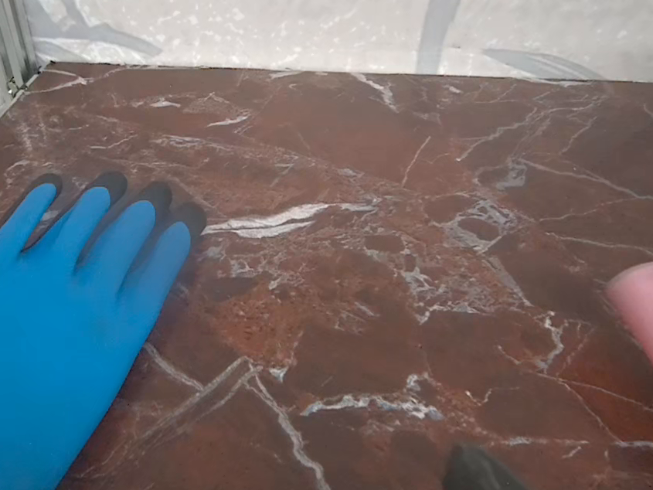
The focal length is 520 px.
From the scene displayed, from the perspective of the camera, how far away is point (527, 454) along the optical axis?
0.234m

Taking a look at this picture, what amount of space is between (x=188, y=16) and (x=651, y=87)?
365 millimetres

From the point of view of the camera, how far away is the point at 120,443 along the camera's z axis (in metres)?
0.206

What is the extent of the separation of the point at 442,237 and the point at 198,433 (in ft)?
0.550

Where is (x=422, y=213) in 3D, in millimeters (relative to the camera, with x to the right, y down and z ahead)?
(51, -18, 326)

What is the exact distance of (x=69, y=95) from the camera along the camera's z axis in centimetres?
38.7

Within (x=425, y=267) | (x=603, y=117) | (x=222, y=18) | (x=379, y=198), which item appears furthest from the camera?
(x=222, y=18)

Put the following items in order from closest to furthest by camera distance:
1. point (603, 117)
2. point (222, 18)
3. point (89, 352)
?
point (89, 352), point (603, 117), point (222, 18)

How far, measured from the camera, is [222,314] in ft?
0.838

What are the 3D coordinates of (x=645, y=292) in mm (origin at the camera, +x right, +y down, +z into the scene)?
(119, 15, 248)

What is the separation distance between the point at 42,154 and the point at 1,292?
0.494 feet

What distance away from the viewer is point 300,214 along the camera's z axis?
31.2 centimetres

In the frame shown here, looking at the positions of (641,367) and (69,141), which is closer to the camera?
(641,367)

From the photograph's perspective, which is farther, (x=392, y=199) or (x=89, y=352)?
(x=392, y=199)

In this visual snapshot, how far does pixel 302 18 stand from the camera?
45.5 cm

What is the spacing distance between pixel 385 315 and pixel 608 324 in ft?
0.322

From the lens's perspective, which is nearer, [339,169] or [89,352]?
[89,352]

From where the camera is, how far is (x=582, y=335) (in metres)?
0.278

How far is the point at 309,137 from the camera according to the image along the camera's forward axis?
1.217 ft

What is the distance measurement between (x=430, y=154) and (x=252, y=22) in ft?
0.669

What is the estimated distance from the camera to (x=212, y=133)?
36.5cm

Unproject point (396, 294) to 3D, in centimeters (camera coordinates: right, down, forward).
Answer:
(3.1, 2.2, 27.9)
